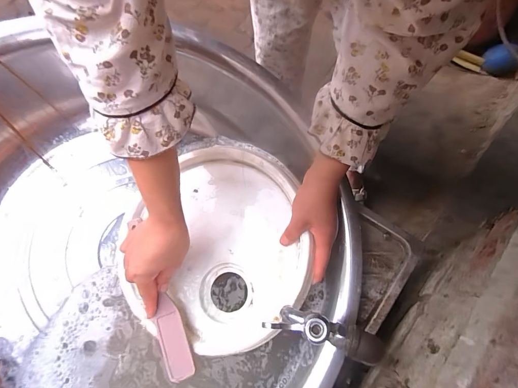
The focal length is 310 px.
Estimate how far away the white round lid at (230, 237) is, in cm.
45.7
